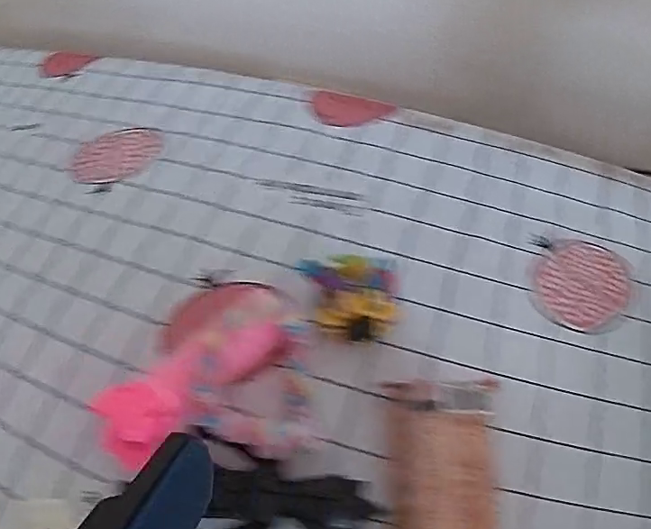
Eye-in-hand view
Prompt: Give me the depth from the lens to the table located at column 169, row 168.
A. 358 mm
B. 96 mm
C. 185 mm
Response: A.

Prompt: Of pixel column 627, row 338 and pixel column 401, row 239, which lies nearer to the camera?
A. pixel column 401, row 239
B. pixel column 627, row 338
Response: B.

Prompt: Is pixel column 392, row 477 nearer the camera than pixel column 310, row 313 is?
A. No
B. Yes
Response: B.

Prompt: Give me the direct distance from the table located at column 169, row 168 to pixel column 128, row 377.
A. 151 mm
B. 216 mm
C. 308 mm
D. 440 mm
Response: A.

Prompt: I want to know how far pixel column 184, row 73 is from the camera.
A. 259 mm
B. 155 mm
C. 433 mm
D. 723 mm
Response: C.

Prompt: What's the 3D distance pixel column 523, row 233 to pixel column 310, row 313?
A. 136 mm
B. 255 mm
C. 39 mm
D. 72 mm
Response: A.

